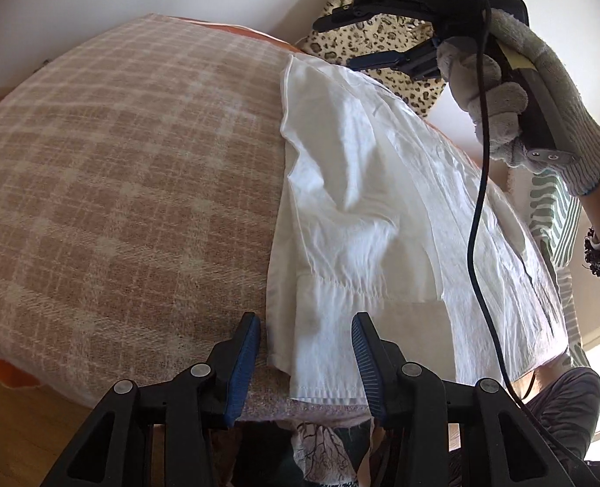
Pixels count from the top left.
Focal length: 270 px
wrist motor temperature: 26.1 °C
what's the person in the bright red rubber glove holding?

the glove is actually a grey fabric one, and it's holding a black gripper-like device with a cable.

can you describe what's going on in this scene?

a white garment is laid out on a surface covered in checked fabric, with black gripper jaws reaching in from the bottom edge. at the upper right, a gloved hand holds another black device with a cable hanging from it. some leopard-print and striped fabric shows in the background.

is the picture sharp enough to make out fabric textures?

yes, the weave and creases of the nearby fabric show up clearly.

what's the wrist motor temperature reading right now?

26.1 °C

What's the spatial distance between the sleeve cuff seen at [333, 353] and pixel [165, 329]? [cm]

8.0 centimetres

